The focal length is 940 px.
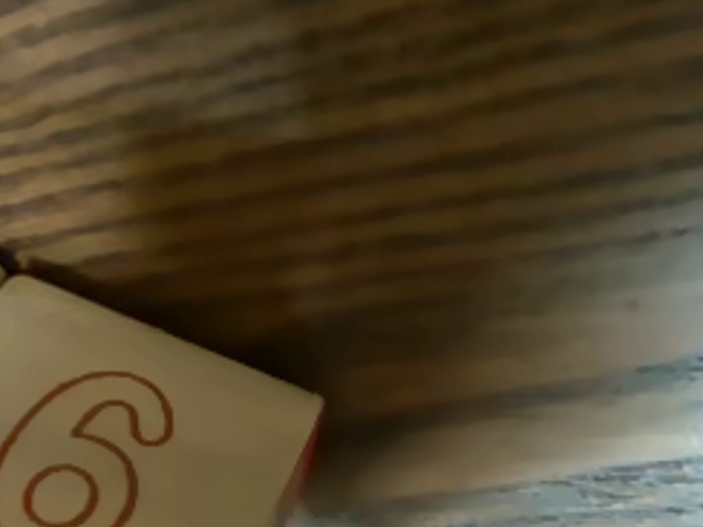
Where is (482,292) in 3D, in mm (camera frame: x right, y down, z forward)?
(10, 2, 73)

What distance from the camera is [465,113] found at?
0.208 ft

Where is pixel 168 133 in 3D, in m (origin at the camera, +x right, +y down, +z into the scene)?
(-0.014, -0.010, 0.071)

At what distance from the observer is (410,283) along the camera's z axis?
0.075m

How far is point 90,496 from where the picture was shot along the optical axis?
70 millimetres

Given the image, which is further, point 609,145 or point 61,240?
point 61,240

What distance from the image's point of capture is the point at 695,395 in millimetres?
74

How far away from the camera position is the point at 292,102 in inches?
2.61

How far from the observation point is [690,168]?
0.062 meters

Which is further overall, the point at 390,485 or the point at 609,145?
the point at 390,485

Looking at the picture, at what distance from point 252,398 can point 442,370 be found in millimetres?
16

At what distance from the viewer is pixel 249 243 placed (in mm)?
77

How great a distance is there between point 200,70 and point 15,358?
0.029 m

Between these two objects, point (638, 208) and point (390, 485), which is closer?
point (638, 208)

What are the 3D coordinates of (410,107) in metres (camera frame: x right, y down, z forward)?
(0.004, -0.010, 0.064)

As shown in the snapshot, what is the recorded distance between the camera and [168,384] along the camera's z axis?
7.8 cm

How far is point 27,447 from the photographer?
2.81 inches

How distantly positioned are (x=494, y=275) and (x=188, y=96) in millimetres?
26
